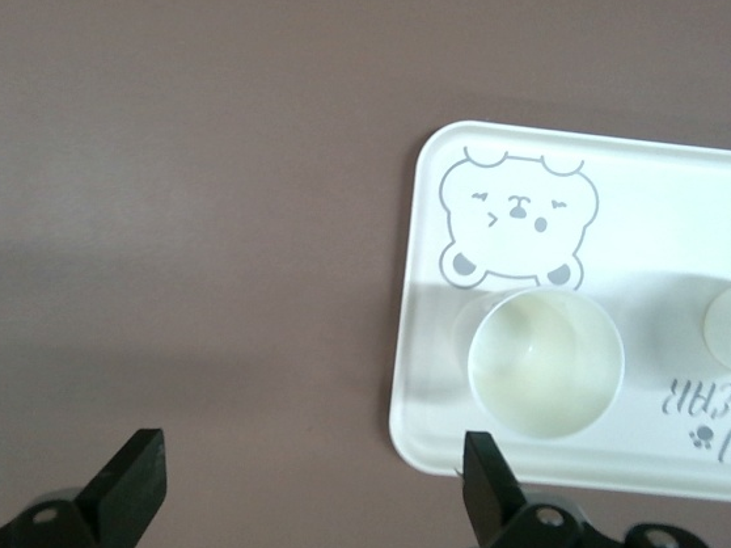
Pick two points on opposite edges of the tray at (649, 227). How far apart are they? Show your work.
Real span ≈ 22.4 cm
Edge pixels: (572, 483), (604, 136)
Span in pixels = √((604 - 572)² + (483 - 136)²) = 348 px
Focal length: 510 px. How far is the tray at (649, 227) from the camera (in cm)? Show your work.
Distance from the camera = focal length · real span / span in pixels = 510 · 22.4 / 348 = 32.8 cm
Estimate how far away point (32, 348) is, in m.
0.33
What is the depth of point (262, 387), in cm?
32.8
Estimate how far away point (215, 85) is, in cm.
32.4
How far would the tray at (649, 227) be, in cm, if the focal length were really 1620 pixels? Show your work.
Distance from the camera = focal length · real span / span in pixels = 1620 · 22.4 / 348 = 104.3 cm
